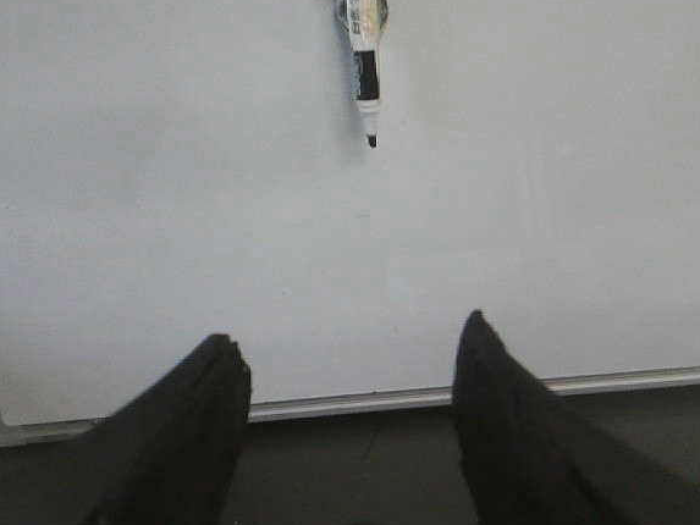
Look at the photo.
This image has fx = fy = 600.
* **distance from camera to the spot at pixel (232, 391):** 4 inches
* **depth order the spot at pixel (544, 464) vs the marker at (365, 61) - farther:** the marker at (365, 61)
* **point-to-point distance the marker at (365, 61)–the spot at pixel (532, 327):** 9 inches
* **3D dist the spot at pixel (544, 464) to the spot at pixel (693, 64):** 15 inches
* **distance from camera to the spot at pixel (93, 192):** 16 inches
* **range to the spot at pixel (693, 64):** 15 inches
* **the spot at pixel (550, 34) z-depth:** 14 inches
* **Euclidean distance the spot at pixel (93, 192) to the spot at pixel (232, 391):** 13 inches
